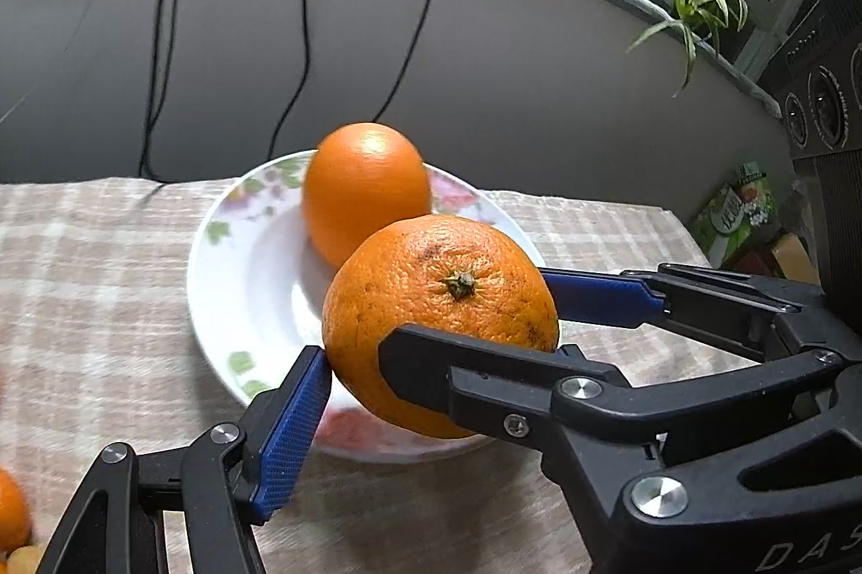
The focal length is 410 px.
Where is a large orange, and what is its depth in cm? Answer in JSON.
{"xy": [367, 177], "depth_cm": 17.1}
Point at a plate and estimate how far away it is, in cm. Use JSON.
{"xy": [259, 282], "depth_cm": 17.4}
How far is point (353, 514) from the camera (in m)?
0.133
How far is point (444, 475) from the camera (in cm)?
15.6
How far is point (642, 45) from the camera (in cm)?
39.1
